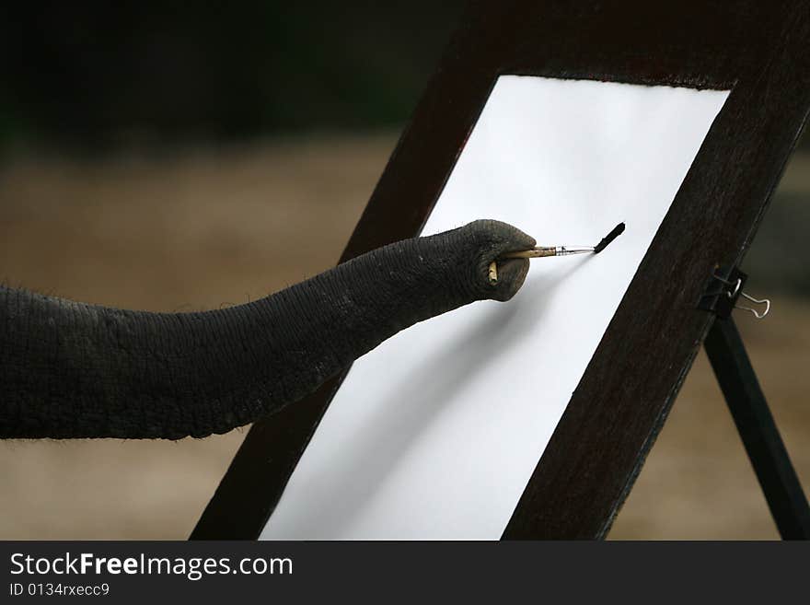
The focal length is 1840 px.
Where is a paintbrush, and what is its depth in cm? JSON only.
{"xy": [556, 250], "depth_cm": 215.1}
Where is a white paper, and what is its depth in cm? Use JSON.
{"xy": [501, 355], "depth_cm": 223.6}
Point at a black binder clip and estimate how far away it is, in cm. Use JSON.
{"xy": [729, 294], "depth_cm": 200.4}
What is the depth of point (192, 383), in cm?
207.6
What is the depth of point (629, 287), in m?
2.104
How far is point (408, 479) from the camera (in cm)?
227.5
